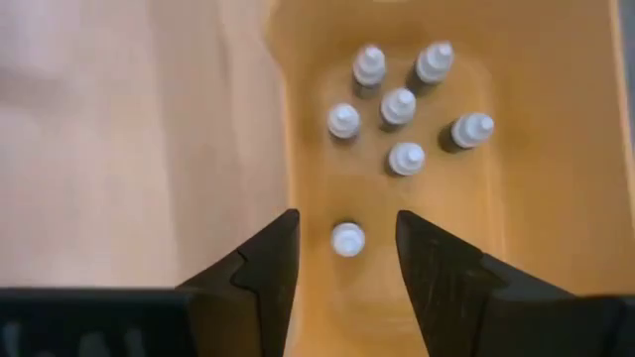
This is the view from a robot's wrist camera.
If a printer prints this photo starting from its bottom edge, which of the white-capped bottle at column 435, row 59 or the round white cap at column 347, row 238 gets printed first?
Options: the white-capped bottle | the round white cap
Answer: the round white cap
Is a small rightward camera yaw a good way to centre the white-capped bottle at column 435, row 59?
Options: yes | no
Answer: yes
